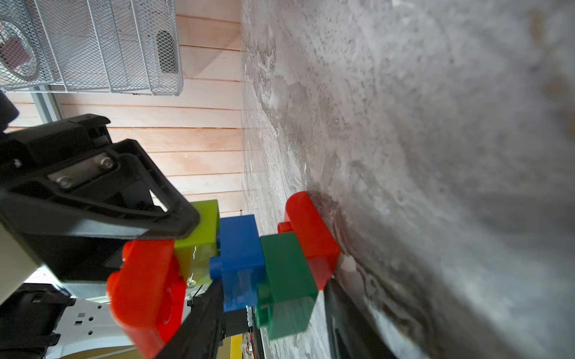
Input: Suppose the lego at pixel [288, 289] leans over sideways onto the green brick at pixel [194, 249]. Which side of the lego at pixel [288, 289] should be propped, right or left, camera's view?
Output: left
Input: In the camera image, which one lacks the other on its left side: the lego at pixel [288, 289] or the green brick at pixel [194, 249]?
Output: the green brick
